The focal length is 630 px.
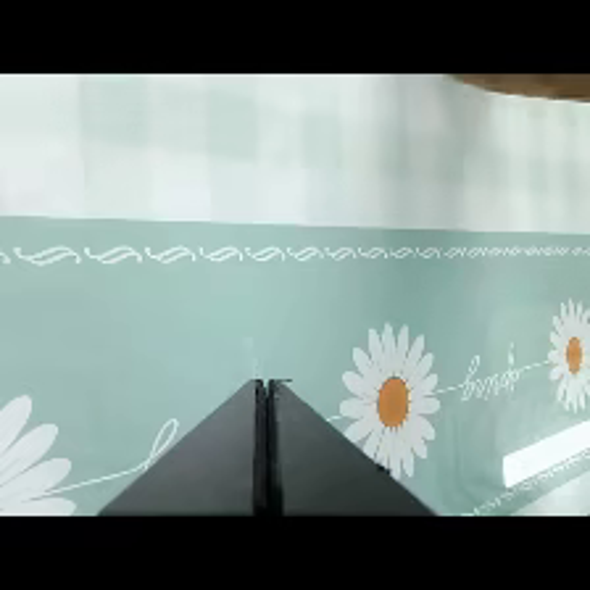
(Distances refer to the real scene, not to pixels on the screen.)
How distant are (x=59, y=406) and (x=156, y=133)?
0.504ft

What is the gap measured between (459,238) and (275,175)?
0.681 ft

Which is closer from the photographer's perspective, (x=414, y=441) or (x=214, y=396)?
(x=214, y=396)

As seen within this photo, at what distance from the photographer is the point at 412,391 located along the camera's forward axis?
0.490 meters

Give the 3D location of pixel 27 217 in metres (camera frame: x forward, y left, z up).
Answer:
(0.297, 0.116, 0.041)

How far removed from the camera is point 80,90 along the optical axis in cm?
31.6

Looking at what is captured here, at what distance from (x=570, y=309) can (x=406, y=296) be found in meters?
0.279

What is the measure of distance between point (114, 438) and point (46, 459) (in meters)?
0.036

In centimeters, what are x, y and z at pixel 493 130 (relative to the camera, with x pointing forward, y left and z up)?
(57.7, -20.0, 16.0)

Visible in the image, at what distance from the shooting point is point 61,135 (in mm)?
309

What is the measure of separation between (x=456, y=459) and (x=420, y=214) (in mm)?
206

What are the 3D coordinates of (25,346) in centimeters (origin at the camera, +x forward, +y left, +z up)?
(29.5, 11.7, -1.9)

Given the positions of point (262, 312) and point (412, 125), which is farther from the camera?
point (412, 125)

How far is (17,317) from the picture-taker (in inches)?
11.54

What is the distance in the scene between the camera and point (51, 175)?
1.002 feet

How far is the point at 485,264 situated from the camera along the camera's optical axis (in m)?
0.562

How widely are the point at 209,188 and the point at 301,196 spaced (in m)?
0.074

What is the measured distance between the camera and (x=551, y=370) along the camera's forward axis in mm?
641

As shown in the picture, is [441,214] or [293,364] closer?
[293,364]

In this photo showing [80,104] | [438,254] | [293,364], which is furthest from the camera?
[438,254]

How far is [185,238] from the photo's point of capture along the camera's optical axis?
0.355 m

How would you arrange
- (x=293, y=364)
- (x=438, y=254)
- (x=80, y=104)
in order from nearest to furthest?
(x=80, y=104), (x=293, y=364), (x=438, y=254)

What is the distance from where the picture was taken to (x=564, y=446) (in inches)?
25.81
